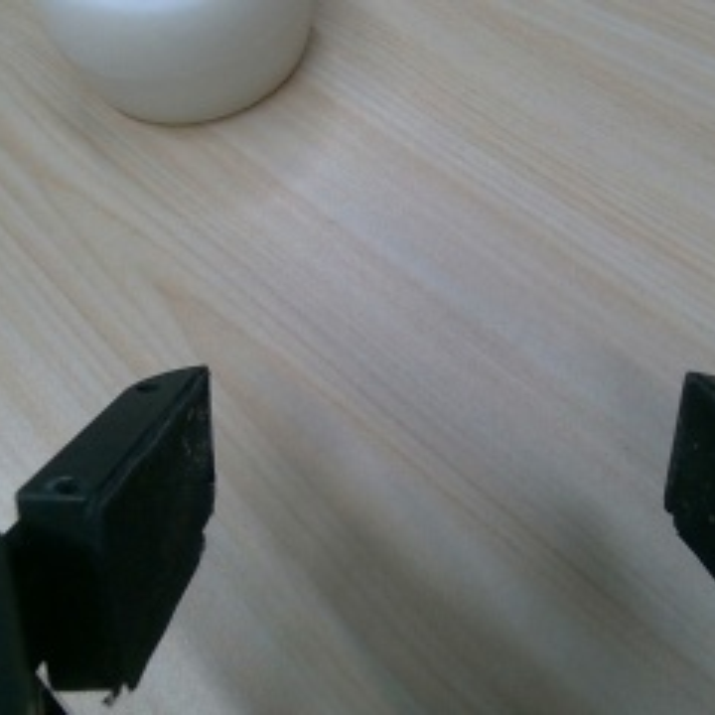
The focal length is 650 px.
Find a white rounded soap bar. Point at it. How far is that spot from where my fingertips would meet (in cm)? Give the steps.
Where the fingertips would meet: pixel (428, 394), depth ≈ 11.2 cm
White rounded soap bar: pixel (183, 61), depth ≈ 14.5 cm
Ahead = object depth - fingertip depth = 14.5 - 11.2 = 3.3 cm
Right of the fingertips ≈ -5.3 cm
Down from the fingertips ≈ -7.3 cm
Distance = sqrt(ahead^2 + right^2 + down^2) = sqrt(3.3^2 + (-5.3)^2 + (-7.3)^2) = 9.6 cm
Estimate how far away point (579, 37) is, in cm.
17.4
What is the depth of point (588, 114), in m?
0.163
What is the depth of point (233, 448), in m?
0.133
